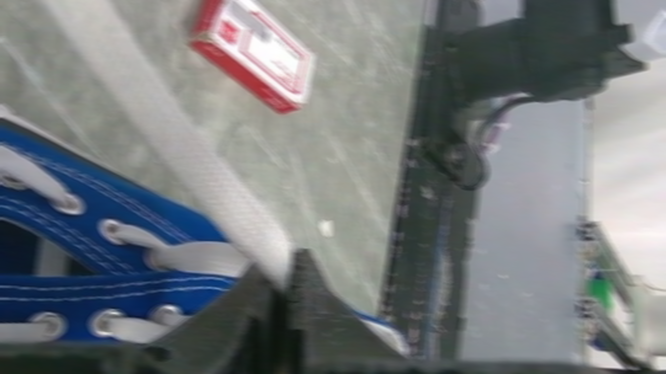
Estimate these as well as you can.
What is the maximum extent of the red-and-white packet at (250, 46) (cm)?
7.3
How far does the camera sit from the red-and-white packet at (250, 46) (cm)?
26.9
